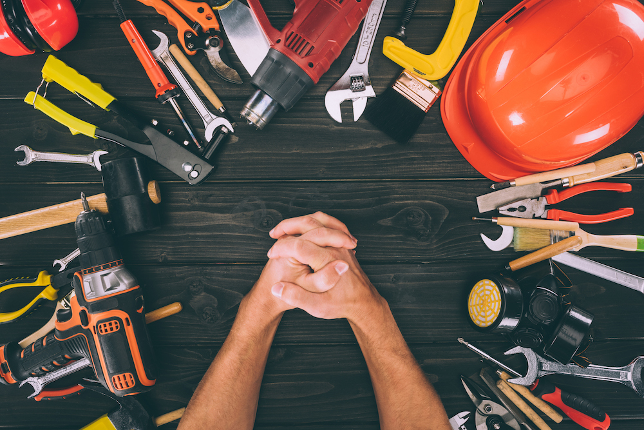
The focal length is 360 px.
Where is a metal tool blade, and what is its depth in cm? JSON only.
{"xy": [512, 195], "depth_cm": 50.3}
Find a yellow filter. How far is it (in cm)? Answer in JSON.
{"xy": [484, 303], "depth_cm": 47.6}
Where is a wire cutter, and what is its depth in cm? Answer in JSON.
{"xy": [563, 195], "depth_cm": 49.6}
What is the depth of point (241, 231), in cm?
51.2
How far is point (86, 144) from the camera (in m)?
0.514
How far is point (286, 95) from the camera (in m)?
0.464
